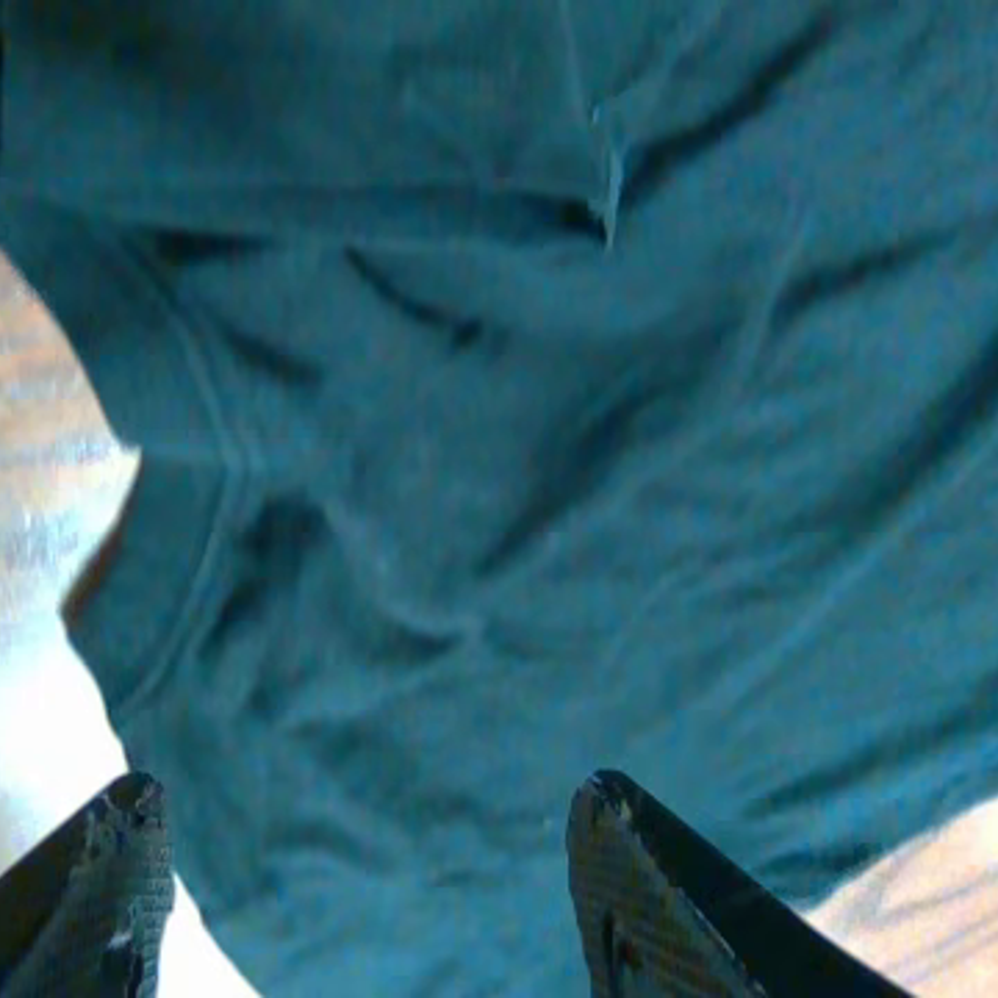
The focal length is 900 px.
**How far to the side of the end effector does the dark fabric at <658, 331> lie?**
7.4 cm to the right

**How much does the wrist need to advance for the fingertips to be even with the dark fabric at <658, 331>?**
15.7 cm

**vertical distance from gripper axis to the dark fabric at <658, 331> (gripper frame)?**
0.9 cm up

